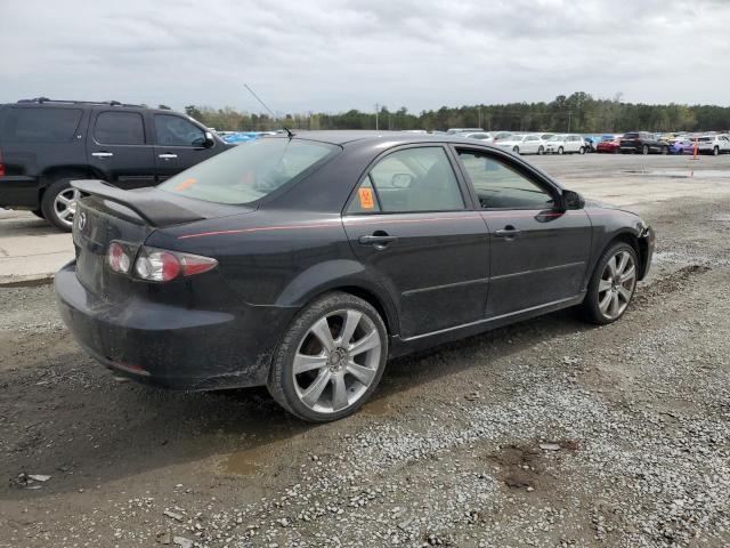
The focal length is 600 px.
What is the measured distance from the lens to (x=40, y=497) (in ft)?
8.62

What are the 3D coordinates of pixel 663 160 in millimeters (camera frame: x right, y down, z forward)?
(17000, -6469, 34250)

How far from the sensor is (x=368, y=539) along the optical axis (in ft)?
7.87

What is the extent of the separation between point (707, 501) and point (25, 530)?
9.44 feet

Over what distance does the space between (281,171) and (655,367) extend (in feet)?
9.36

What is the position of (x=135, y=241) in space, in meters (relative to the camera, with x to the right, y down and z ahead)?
(-1.08, -0.15, 2.82)

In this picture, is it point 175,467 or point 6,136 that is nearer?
point 175,467

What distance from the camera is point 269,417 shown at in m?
3.38

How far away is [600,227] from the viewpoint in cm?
470

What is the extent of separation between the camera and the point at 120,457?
295 cm

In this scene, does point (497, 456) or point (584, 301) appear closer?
point (497, 456)

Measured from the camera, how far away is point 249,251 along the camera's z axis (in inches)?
113

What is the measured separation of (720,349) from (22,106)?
880cm

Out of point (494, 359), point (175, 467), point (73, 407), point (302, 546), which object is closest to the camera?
point (302, 546)

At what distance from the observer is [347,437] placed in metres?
3.17

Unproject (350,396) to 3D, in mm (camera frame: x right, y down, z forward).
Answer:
(-80, 688, 3371)

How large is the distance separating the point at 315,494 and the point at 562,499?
1.10 m

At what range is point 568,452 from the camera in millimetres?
3051

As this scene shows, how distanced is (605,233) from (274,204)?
2865mm

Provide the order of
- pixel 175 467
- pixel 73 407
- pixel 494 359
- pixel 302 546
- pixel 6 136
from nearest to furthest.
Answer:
pixel 302 546
pixel 175 467
pixel 73 407
pixel 494 359
pixel 6 136

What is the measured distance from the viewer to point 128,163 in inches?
362

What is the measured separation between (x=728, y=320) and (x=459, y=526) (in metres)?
3.84

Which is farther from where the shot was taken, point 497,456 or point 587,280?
point 587,280
